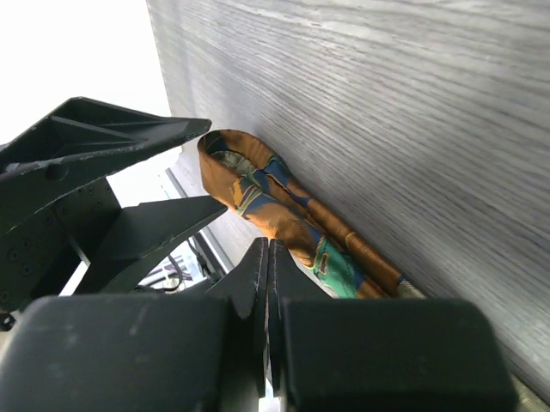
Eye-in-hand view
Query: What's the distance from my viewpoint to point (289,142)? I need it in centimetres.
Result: The camera is 16.7 cm from point (289,142).
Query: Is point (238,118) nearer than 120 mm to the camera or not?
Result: No.
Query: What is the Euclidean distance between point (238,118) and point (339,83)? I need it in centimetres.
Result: My estimate is 10.2 cm.
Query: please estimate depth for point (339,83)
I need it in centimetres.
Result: Its depth is about 12.0 cm.
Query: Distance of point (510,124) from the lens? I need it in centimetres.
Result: 7.6 cm.
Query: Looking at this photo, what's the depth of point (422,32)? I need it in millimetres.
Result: Approximately 86 mm.
